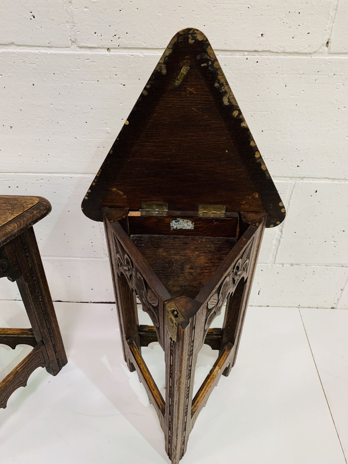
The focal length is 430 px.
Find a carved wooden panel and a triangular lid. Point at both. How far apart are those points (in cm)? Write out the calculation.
Carved wooden panel: pixel (227, 285), depth ≈ 61.1 cm
Triangular lid: pixel (185, 143), depth ≈ 64.0 cm
Gap across the image ≈ 21.7 cm
Depth gap = 64.0 − 61.1 = 2.9 cm
Total distance = √(gap across the image² + depth gap²) = √(21.7² + 2.9²) = 21.9 cm
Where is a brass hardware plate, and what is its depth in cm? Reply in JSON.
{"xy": [173, 319], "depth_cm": 52.8}
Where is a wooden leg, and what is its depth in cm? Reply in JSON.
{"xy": [239, 305], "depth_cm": 76.6}
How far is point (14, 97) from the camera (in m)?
0.757
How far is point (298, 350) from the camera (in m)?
0.921
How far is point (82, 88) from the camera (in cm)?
74.4
